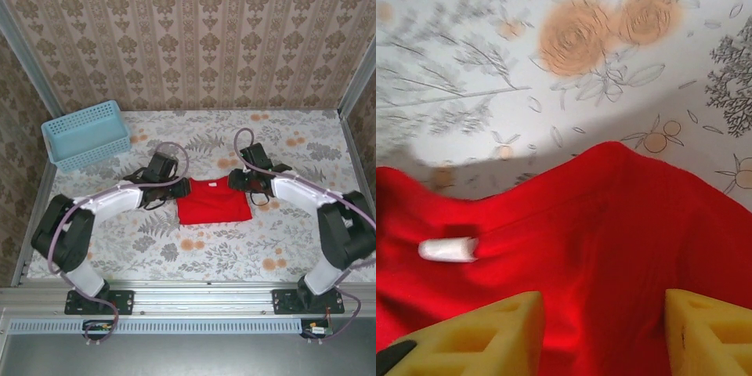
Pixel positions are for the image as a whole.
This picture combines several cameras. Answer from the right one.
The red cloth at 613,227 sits 1.1 in from the gripper's fingertips.
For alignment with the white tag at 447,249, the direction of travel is left.
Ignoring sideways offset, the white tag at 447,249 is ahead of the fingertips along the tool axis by 1.7 in.
